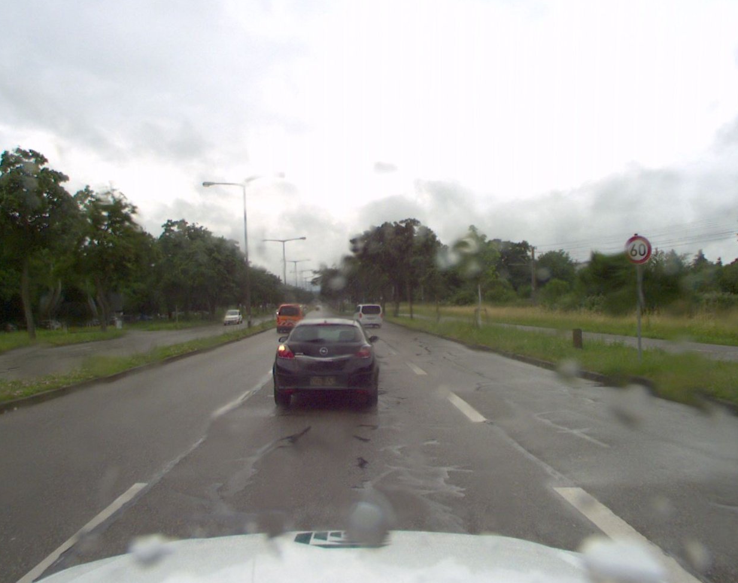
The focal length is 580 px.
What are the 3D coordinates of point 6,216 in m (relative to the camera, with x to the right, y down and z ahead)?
(-20.90, -4.21, 32.13)

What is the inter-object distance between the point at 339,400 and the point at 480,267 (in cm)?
2187

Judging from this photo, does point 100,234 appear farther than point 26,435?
Yes

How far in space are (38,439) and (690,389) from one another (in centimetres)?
1006

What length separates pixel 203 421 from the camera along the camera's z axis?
7.95m

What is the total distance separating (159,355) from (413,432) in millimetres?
11991

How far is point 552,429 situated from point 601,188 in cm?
698

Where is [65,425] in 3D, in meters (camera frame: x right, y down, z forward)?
(-4.11, 1.79, 7.50)

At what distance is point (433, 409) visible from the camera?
29.5 ft

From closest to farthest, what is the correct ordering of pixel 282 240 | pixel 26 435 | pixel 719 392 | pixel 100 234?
pixel 26 435 → pixel 719 392 → pixel 100 234 → pixel 282 240

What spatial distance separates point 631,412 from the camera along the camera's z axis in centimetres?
875

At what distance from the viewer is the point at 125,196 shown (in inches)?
1768

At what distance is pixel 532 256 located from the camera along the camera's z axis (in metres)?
79.8

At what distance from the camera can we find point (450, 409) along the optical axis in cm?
885

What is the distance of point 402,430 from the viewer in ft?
26.9

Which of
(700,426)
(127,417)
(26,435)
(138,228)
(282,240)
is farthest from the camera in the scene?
(282,240)

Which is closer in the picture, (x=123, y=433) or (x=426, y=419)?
(x=123, y=433)

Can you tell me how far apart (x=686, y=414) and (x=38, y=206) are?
1305 inches

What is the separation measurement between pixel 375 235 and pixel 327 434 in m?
57.4

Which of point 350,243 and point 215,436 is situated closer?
point 215,436

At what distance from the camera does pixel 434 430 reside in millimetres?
7334

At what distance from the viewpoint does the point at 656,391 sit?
10968 mm

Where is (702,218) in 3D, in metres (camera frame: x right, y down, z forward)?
(6.58, -1.43, 12.08)
